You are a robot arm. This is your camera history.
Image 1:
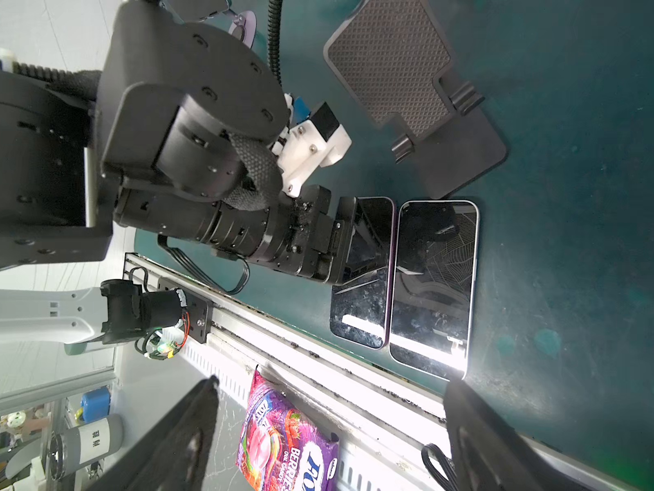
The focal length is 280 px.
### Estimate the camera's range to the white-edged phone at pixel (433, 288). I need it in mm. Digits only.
255

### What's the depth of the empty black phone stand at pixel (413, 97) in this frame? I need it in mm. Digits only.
196

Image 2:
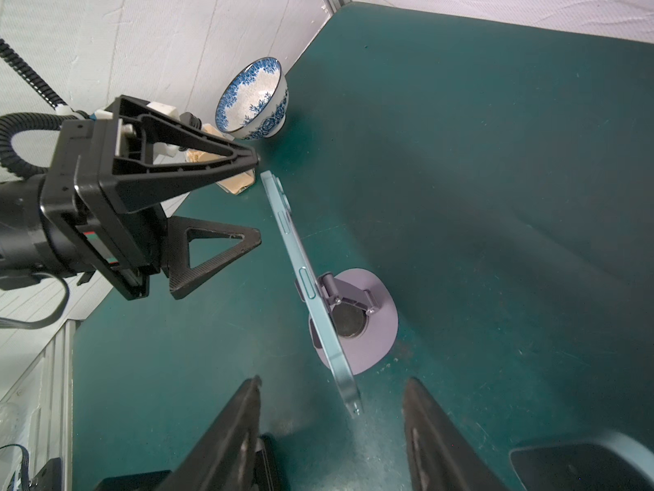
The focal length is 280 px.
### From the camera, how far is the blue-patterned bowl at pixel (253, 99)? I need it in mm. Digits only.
428

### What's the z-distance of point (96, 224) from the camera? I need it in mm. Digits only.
142

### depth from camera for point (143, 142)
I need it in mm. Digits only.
155

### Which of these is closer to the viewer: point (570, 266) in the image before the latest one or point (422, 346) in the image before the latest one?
point (570, 266) in the image before the latest one

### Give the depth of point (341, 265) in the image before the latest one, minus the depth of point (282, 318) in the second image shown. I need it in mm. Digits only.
-87

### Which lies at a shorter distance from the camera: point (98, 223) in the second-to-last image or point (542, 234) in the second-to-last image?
point (98, 223) in the second-to-last image

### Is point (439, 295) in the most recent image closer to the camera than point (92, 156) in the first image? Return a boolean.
False

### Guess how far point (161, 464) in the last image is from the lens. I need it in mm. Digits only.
304

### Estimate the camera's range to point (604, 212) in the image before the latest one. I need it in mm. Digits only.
190

